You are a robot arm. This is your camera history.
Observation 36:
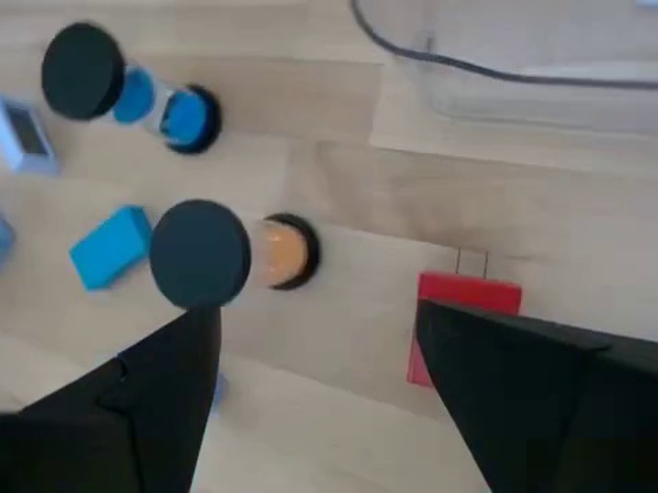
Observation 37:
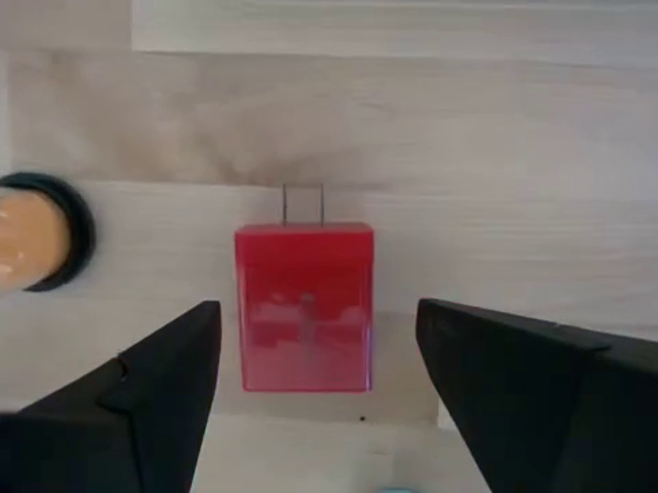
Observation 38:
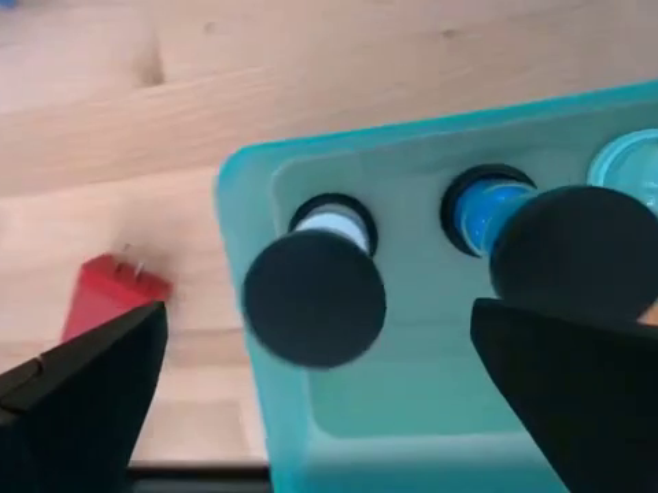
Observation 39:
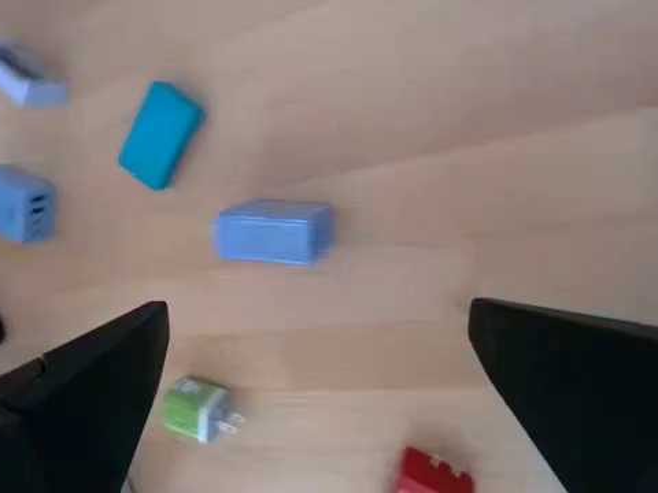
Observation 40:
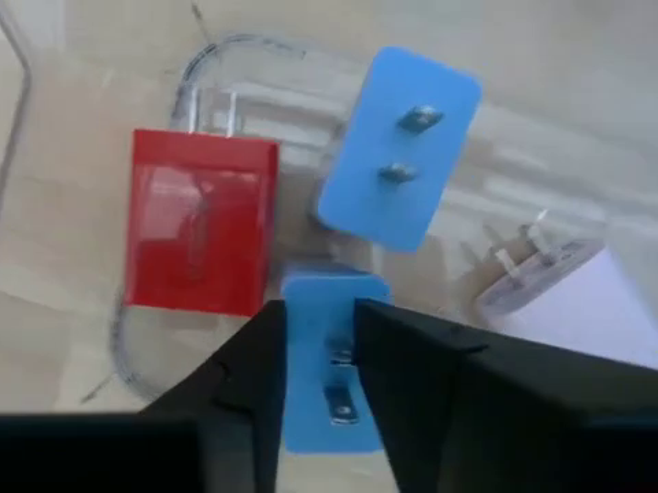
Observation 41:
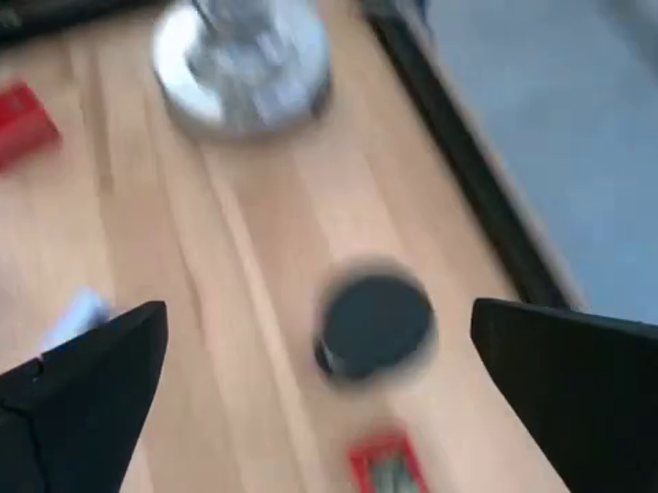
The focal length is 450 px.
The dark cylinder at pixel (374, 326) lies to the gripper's right.
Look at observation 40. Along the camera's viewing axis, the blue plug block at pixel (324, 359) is 0.105 m out.
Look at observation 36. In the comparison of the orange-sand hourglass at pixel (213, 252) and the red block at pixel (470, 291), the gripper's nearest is the orange-sand hourglass.
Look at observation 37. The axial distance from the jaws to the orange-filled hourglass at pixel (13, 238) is 0.039 m.
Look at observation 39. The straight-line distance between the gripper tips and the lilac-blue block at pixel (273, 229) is 0.130 m.
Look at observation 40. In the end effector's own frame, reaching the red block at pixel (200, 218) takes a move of 0.035 m left, 0.016 m up and 0.032 m forward.
